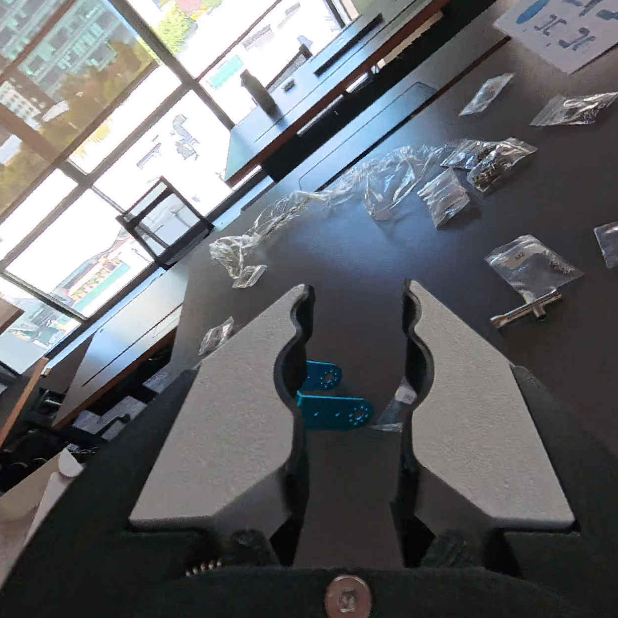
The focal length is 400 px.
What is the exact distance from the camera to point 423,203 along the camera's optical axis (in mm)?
420

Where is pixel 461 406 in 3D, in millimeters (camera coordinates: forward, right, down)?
(79, 32, 20)

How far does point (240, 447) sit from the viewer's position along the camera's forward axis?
0.251 ft

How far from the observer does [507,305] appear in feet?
0.884

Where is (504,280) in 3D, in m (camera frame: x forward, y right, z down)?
(0.284, 0.150, -0.022)

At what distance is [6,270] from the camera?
4.058 m

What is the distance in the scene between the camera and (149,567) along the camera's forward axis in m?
0.060

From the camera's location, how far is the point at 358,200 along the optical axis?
0.524 metres

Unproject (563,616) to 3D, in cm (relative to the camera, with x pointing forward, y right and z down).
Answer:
(4.3, 3.1, 3.7)

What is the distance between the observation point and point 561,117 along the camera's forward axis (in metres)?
0.352

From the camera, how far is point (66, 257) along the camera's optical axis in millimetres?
4077

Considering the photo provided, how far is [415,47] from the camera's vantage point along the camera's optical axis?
4.397 feet
